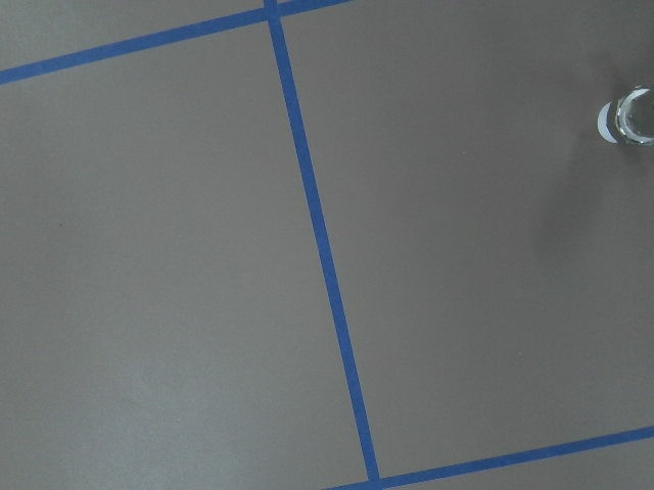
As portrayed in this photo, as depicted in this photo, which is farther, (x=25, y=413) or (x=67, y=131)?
(x=25, y=413)

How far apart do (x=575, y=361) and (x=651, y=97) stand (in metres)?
0.216

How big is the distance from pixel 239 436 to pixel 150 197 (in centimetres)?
22.0

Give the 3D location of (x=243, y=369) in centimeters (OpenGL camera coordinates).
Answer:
(-7.2, -10.5, -40.8)

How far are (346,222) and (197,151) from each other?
0.133 metres

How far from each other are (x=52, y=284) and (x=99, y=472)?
17.5 centimetres

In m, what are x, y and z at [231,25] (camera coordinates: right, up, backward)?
(-0.074, 0.172, -0.367)

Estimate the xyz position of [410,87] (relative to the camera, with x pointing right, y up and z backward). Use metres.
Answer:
(0.065, 0.125, -0.371)

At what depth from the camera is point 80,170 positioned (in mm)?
386

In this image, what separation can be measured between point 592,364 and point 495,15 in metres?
0.296

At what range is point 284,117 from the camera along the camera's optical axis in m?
0.376

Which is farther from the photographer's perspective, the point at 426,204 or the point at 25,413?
the point at 25,413

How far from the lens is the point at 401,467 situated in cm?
41.8

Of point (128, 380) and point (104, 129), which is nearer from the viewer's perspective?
point (104, 129)

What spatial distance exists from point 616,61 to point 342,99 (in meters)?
0.214

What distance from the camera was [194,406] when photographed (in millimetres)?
414

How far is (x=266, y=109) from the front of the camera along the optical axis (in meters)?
0.376

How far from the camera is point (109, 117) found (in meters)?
0.379

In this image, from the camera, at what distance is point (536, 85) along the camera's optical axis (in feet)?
1.211

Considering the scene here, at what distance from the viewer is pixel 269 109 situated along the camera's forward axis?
37.6cm

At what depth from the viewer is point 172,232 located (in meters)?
0.392
